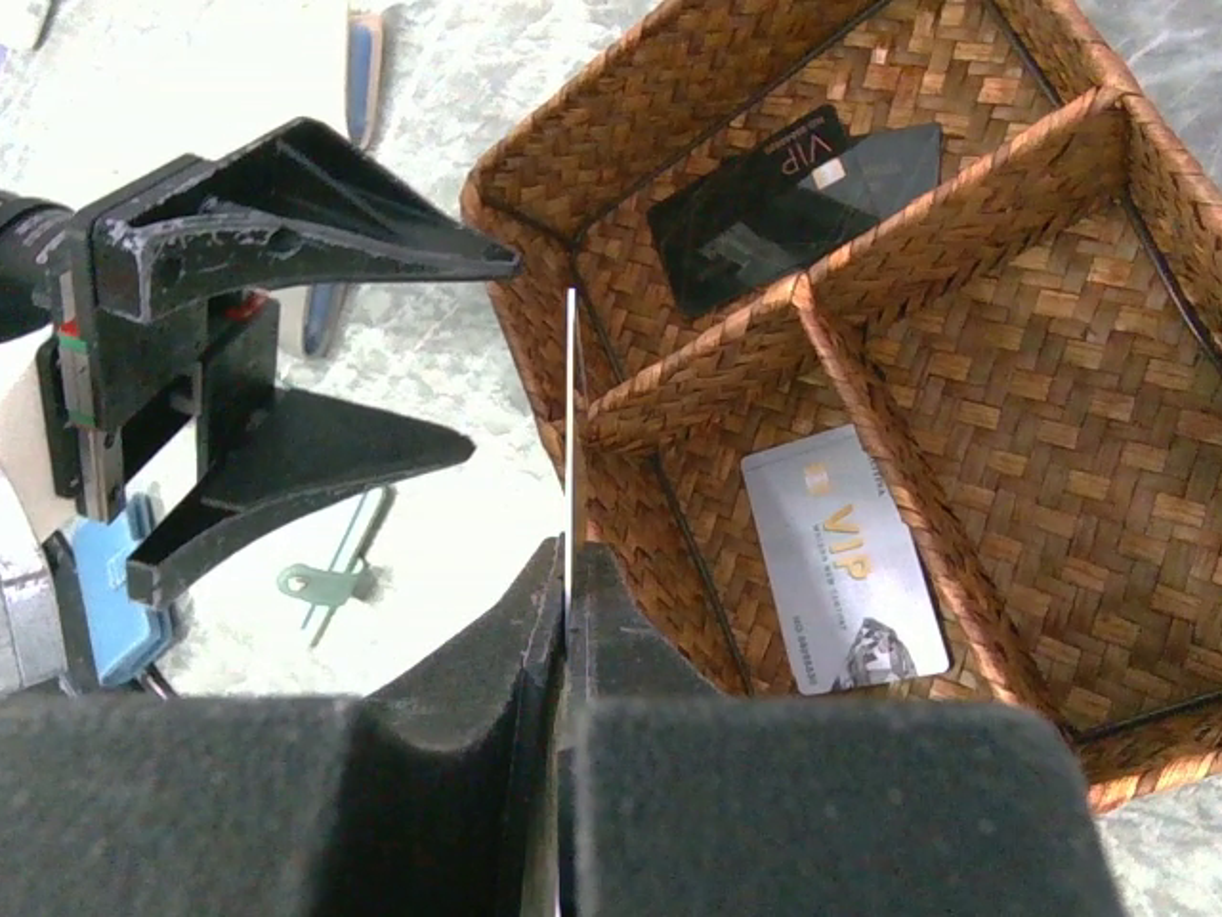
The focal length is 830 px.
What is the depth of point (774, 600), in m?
0.310
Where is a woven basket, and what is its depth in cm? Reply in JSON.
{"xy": [1135, 440], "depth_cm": 25.6}
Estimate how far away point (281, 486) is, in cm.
27.3
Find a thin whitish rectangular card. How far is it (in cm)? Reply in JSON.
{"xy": [852, 600], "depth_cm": 29.5}
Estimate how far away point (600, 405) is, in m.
0.272
